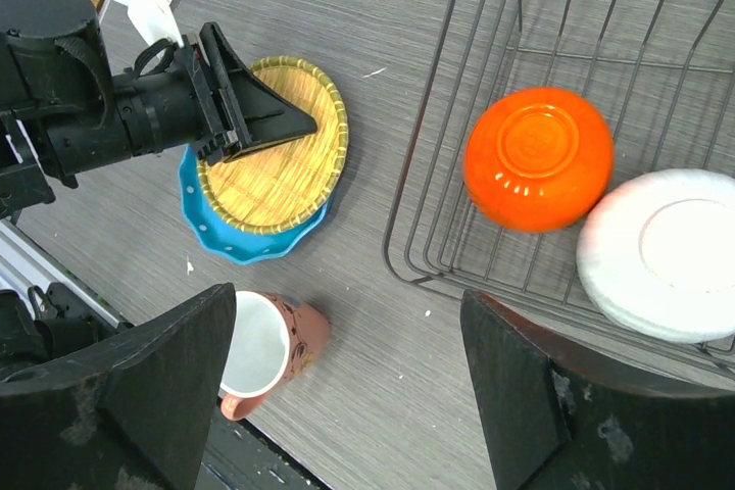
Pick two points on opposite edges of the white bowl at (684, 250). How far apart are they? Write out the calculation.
Real size ≈ 10.9 cm
Edges: (679, 168), (679, 342)
Apparent size = 342 − 168 = 174 px
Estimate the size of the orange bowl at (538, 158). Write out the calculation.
Real size ≈ 10.4 cm
Edges: (539, 88), (539, 233)
Apparent size = 233 − 88 = 145 px
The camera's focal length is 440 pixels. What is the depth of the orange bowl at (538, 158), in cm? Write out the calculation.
Depth = focal length × real size ÷ apparent size = 440 × 10.4 ÷ 145 = 31.6 cm
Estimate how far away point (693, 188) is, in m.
0.262
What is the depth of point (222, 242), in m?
0.474
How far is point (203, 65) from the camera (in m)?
0.339
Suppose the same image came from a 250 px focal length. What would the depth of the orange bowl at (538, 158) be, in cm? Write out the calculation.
Depth = focal length × real size ÷ apparent size = 250 × 10.4 ÷ 145 = 17.9 cm
